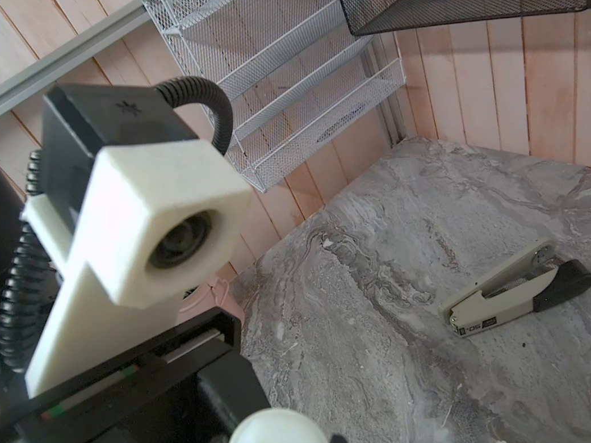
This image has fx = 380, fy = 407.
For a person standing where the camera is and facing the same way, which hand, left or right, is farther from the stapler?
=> Left.
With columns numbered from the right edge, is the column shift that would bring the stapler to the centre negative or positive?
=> Positive.
